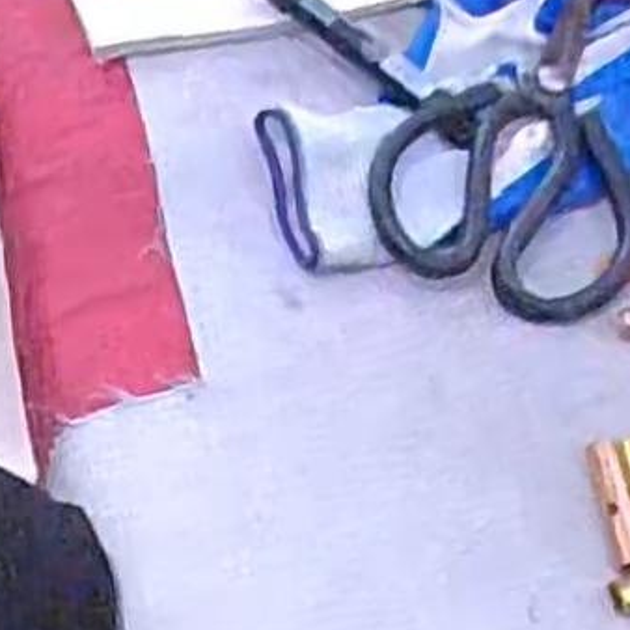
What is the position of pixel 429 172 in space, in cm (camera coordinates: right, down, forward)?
(4.2, -5.3, 49.7)

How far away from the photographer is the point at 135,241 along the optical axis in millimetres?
482

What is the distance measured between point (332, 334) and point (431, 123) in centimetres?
10.0

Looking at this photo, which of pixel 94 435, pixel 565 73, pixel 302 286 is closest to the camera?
pixel 94 435

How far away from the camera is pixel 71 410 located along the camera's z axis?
0.432m

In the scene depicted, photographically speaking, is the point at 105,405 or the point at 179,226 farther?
the point at 179,226

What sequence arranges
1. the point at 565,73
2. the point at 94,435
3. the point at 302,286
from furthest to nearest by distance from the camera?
1. the point at 565,73
2. the point at 302,286
3. the point at 94,435

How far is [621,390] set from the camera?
0.450m

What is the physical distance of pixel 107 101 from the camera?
52.5 cm

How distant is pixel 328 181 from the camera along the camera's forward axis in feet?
1.611

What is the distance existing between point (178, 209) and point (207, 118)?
0.047 metres

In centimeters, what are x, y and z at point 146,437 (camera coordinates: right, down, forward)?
(-5.4, 3.9, 42.5)

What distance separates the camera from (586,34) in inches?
21.38

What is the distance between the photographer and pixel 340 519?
0.410 meters

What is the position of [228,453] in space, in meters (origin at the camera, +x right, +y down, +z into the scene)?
(-0.028, 0.044, 0.422)

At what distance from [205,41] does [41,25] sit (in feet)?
0.238

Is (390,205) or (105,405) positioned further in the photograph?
(390,205)

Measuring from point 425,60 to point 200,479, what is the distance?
209 mm

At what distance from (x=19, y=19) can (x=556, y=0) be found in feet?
0.739

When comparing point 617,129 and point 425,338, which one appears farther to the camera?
point 617,129

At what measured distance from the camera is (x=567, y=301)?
0.476m

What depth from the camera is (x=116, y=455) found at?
1.375 feet
